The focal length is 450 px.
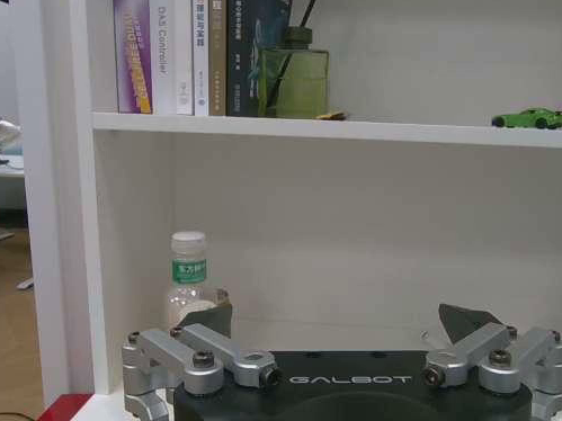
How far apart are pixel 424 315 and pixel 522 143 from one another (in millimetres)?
389

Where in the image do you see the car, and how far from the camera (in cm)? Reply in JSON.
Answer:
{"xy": [527, 118], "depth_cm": 49.3}

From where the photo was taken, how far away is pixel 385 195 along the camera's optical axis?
714 mm

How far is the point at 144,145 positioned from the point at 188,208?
0.157 meters

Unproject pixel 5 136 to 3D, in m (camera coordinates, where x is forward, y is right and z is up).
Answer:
(2.882, -1.716, 0.460)

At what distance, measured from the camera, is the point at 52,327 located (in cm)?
83.7

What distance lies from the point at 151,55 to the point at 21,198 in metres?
4.281

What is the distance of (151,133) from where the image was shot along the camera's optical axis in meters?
0.653

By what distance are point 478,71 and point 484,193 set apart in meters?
0.191

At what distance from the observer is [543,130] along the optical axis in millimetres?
444

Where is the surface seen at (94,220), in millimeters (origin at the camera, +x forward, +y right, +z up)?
(522, -213, -11)

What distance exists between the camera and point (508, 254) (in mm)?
707

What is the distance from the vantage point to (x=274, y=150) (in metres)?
0.724

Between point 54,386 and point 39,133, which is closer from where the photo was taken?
point 39,133

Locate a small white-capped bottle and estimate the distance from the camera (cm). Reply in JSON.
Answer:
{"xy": [186, 284], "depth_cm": 54.4}

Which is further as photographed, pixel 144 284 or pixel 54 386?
pixel 54 386

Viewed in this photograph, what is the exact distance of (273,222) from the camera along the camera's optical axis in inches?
29.42

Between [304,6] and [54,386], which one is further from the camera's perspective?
[54,386]

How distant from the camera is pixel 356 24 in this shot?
0.669 m
